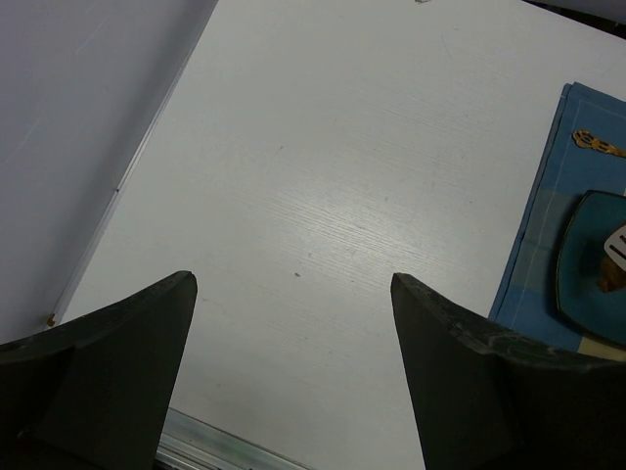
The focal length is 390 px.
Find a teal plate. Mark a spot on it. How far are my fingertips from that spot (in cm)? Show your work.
Where the fingertips would meet: pixel (291, 282), depth ≈ 14.9 cm
Teal plate: pixel (597, 310), depth ≈ 47.0 cm
Forward = object depth - fingertip depth = 47.0 - 14.9 = 32.1 cm
Right of the fingertips ≈ 36.7 cm
Down from the fingertips ≈ 7.3 cm
Distance = √(forward² + right² + down²) = √(32.1² + 36.7² + 7.3²) = 49.3 cm
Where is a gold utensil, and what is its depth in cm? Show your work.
Position in the image: (585, 141)
Edge pixels: (573, 133), (618, 156)
Size in pixels = √((618 - 573)² + (156 - 133)²) = 51 px
Real size ≈ 6.7 cm
Depth = focal length · real size / size in pixels = 390 · 6.7 / 51 = 51.2 cm
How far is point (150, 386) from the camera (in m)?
0.107
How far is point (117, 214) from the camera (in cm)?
50.0
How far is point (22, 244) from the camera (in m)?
0.421
